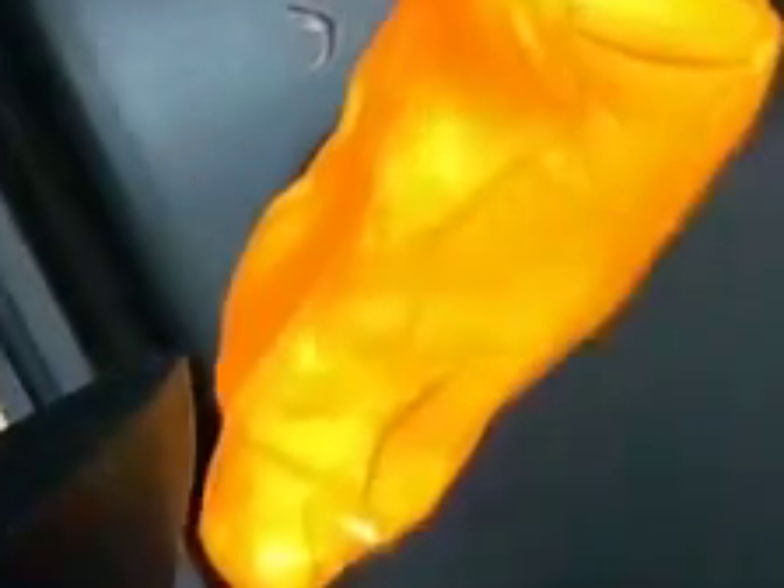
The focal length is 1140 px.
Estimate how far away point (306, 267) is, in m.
0.128
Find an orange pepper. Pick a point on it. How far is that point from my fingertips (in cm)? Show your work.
Where the fingertips would meet: at (511, 411), depth: about 11.0 cm
Orange pepper: at (488, 222), depth: about 11.2 cm
Ahead = object depth - fingertip depth = 11.2 - 11.0 = 0.2 cm
Right of the fingertips: about -0.2 cm
Down from the fingertips: about -1.8 cm
Straight-line distance = sqrt(ahead^2 + right^2 + down^2) = sqrt(0.2^2 + (-0.2)^2 + (-1.8)^2) = 1.8 cm
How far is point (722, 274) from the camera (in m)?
0.144
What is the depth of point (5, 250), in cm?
14.7
